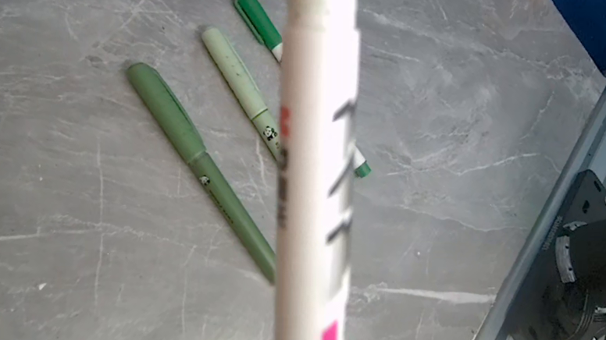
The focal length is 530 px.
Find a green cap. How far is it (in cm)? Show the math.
Pixel: (146, 79)
Opposite edges: (135, 63), (197, 156)
Size in the image = sqrt((197 - 135)^2 + (156 - 63)^2) = 112 px
True size ≈ 5.8 cm
Depth = focal length * true size / size in the image = 530 * 5.8 / 112 = 27.4 cm
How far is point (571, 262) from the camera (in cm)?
41.2
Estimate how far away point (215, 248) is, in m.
0.284
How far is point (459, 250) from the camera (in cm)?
38.1
